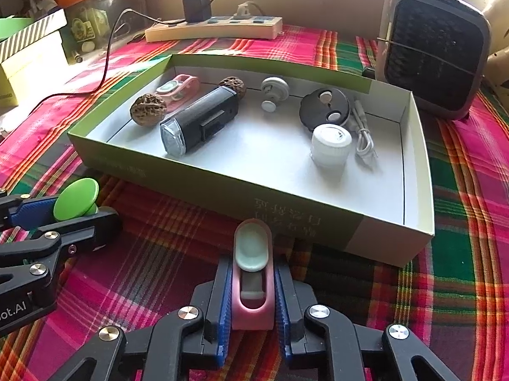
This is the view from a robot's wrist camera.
A list of the two items meant to run from right to left was accidentally written left to right. Which item heads that mistaken list, the green cap located at (x=76, y=202) or the pink clip located at (x=250, y=313)?
the green cap

Putting the pink clip located at (x=250, y=313) and the green cap located at (x=76, y=202) in a lunchbox without changing their sideways order in the image, on which side does the green cap located at (x=76, y=202) end up: left or right?
left

Treating the image as a 2D array with row 0 at the bottom, is the green cap located at (x=76, y=202) in a lower-numbered row than the pink clip located at (x=250, y=313)?
no

After a quarter turn to the left, which edge would the plaid cloth located at (x=462, y=294) be closer to, the top or bottom?
top

